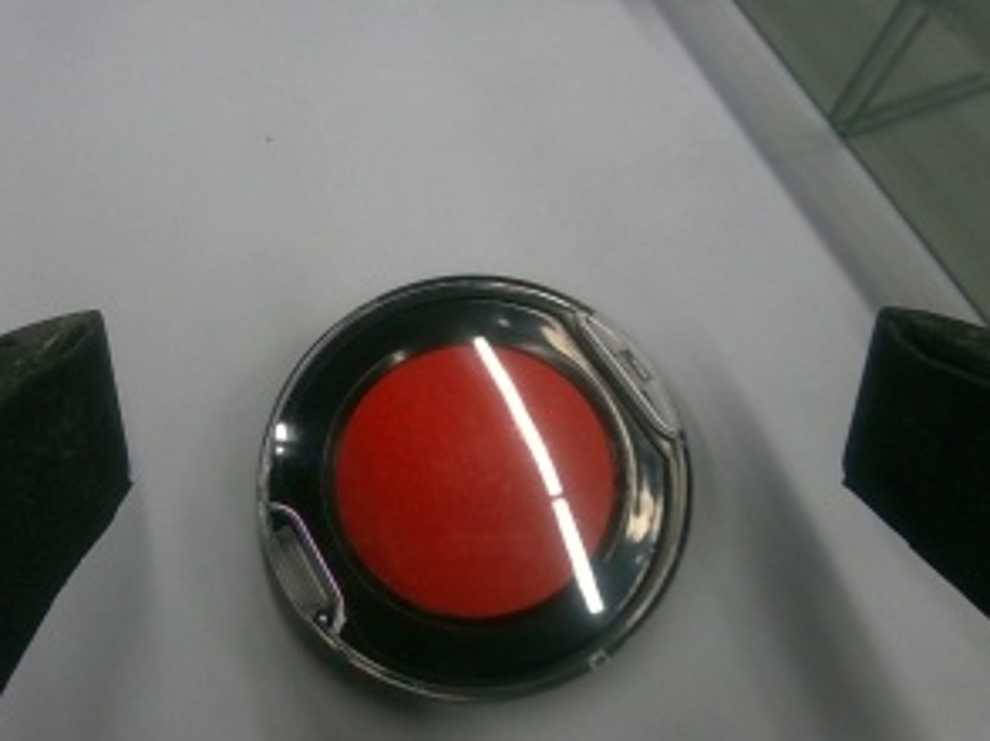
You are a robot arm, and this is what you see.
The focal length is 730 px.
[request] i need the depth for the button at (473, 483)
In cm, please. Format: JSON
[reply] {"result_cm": 10.6}
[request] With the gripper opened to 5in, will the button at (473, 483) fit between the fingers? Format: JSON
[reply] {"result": true}
